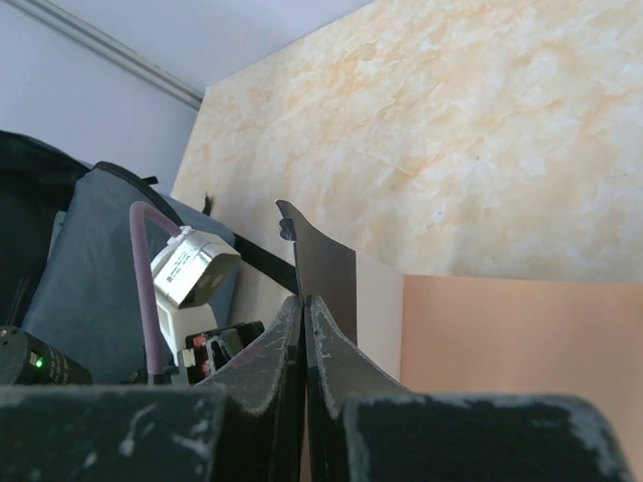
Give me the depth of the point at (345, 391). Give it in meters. 0.073 meters.
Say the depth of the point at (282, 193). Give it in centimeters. 55.7 centimeters.
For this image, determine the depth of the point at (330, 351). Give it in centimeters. 9.3 centimeters.
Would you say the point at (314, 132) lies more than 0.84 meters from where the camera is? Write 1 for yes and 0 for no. 0
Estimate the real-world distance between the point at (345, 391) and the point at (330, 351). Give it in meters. 0.021 meters.
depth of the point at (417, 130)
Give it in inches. 16.7 inches.
